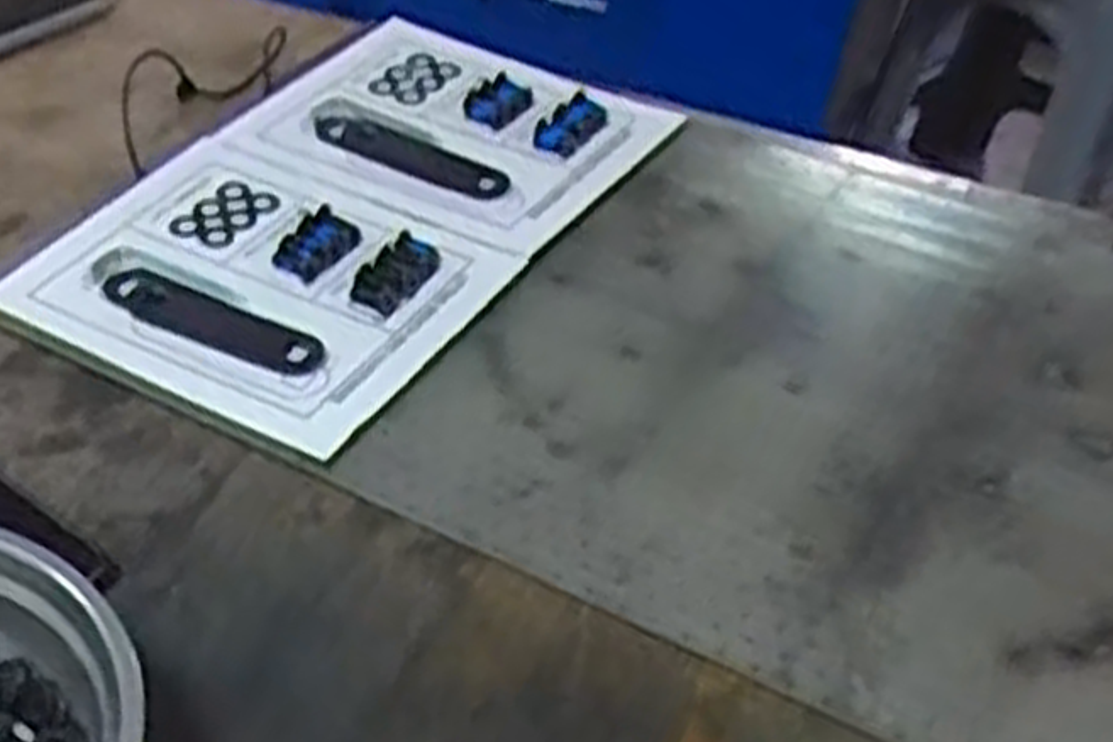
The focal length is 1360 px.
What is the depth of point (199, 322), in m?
0.682
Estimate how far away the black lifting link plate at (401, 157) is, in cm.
79.5
